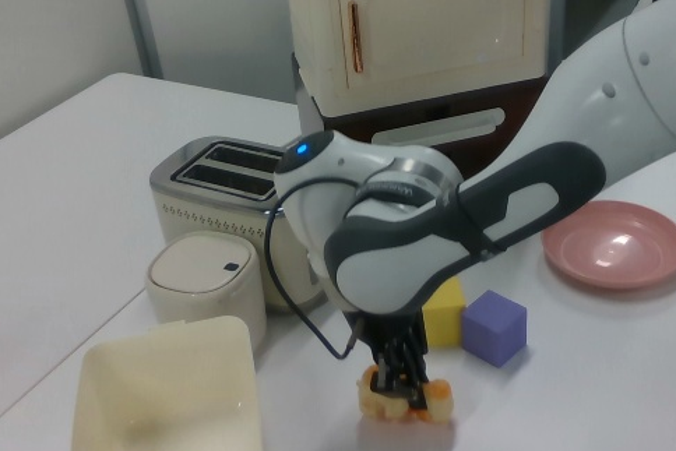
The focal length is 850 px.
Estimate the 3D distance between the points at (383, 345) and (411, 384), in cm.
7.8
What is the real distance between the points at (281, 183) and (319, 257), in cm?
9.0
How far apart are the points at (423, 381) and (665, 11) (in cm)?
53.4
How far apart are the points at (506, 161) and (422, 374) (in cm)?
40.5
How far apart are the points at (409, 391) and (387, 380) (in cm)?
4.2
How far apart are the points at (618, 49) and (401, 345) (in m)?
0.429
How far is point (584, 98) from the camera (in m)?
0.629
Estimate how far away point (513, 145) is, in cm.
65.5
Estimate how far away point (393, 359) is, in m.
0.904
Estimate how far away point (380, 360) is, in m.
0.909
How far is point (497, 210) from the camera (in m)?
0.653
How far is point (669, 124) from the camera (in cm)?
61.3
